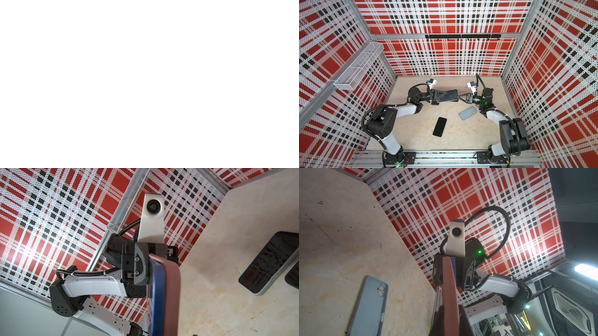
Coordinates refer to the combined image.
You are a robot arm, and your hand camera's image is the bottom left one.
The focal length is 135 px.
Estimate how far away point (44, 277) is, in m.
0.744
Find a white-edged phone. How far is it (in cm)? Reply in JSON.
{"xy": [272, 262], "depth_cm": 30.0}
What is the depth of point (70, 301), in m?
0.400
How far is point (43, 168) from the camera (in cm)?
62.0
